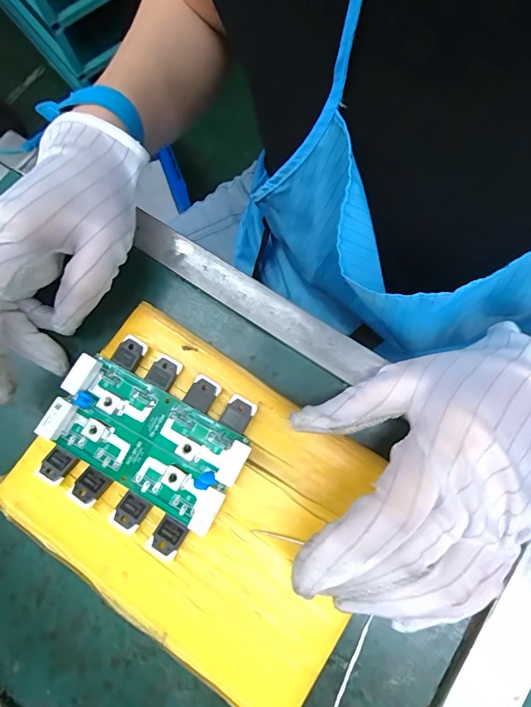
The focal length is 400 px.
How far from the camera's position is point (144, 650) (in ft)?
0.70

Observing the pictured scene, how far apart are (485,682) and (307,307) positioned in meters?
0.31

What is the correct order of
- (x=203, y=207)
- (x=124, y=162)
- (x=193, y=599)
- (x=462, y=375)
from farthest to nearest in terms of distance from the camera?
(x=203, y=207)
(x=124, y=162)
(x=193, y=599)
(x=462, y=375)

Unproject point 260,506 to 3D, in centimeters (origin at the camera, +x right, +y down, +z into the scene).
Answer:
(-0.3, 8.3, 21.5)

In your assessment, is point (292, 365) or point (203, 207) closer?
point (292, 365)

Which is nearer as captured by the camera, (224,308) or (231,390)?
(231,390)

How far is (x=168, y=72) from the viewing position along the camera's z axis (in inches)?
11.27

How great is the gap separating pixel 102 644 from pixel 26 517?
8.0 cm

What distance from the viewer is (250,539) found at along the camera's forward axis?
21.1 cm

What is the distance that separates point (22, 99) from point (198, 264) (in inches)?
57.42

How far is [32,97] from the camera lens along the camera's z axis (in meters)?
1.30

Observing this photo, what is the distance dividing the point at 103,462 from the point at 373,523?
145mm

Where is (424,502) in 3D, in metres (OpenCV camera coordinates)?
(0.063, 0.059, 0.156)

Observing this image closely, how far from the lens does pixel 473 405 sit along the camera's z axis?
169 mm

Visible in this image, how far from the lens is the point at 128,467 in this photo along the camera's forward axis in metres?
0.22

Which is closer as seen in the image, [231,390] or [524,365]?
[524,365]

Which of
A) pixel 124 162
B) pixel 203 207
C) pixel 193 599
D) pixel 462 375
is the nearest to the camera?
pixel 462 375

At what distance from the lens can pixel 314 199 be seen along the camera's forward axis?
0.772 feet

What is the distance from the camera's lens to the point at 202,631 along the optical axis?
0.20 m

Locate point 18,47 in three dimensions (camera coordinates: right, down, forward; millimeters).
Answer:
(-842, -1047, 1357)

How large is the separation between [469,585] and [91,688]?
20.0cm

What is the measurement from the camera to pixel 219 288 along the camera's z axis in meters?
0.26

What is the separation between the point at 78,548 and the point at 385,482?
16.7 cm
